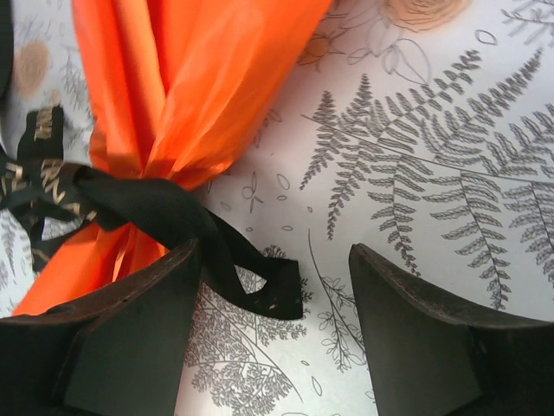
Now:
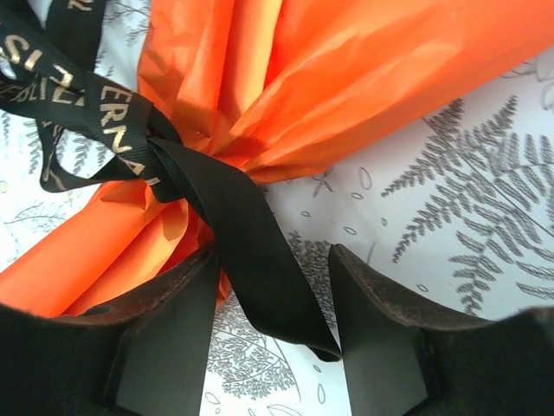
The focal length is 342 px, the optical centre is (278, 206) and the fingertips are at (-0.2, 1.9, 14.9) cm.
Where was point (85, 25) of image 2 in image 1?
[49, 149]
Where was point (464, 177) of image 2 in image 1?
[355, 148]
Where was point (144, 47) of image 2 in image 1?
[91, 135]
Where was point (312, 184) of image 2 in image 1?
[246, 203]
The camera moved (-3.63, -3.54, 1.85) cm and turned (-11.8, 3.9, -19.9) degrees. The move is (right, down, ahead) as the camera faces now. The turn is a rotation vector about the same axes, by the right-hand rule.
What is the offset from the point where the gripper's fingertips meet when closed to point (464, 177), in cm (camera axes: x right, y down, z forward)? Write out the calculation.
Match in image 1: (355, 148)
Lens distortion: small
Without the rotation = (355, 148) rotated by (11.8, -3.9, 19.9) degrees = (362, 102)
Parallax in x = 362 - 464 = -102 px
Pixels from centre = 362 - 278 = 84 px
Depth = (focal length * move right - pixels from centre * move ahead) / parallax = (342 * (-3.63) - 84 * 1.85) / (-102) = (-1241.46 - 155.4) / (-102) = -1396.86 / (-102) = 13.7 cm
Right of the camera = (x - centre x) * depth / focal length = (464 - 278) * 13.7 / 342 = 7.5 cm
Down from the camera = (y - centre y) * depth / focal length = (177 - 206) * 13.7 / 342 = -1.2 cm
Offset = (right, down, depth) - fingertips = (7.5, -1.2, 13.7) - (-0.2, 1.9, 14.9) = (7.7, -3.1, -1.2) cm
Would closing now pinch that exact spot? no
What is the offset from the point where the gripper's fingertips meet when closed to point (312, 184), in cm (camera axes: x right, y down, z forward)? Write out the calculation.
Match in image 1: (246, 203)
Lens distortion: small
Without the rotation = (246, 203) rotated by (11.8, -3.9, 19.9) degrees = (237, 117)
Parallax in x = 237 - 312 = -75 px
Pixels from centre = 237 - 278 = -41 px
Depth = (focal length * move right - pixels from centre * move ahead) / parallax = (342 * (-3.63) - (-41) * 1.85) / (-75) = (-1241.46 - (-75.85)) / (-75) = -1165.61 / (-75) = 15.5 cm
Right of the camera = (x - centre x) * depth / focal length = (312 - 278) * 15.5 / 342 = 1.5 cm
Down from the camera = (y - centre y) * depth / focal length = (184 - 206) * 15.5 / 342 = -1.0 cm
Offset = (right, down, depth) - fingertips = (1.5, -1.0, 15.5) - (-0.2, 1.9, 14.9) = (1.7, -2.9, 0.6) cm
Would closing now pinch that exact spot? no
